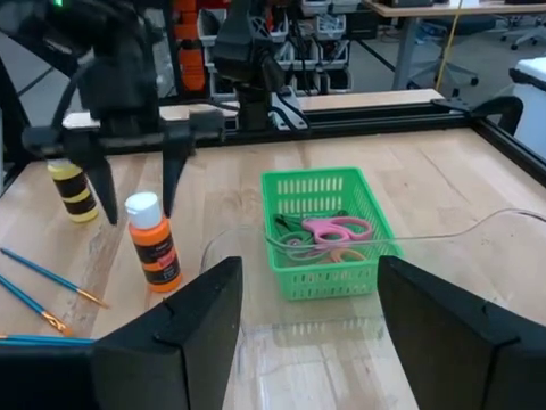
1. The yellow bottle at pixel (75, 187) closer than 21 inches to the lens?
yes
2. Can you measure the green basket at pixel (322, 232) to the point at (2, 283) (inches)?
12.9
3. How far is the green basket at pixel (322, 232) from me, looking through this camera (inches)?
14.5
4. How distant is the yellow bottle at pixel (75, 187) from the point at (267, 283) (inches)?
9.8
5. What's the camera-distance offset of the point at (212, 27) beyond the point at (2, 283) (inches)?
64.9
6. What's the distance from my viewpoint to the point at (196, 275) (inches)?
14.7
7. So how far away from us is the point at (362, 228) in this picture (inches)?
14.4
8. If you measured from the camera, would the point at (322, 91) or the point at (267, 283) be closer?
point at (267, 283)
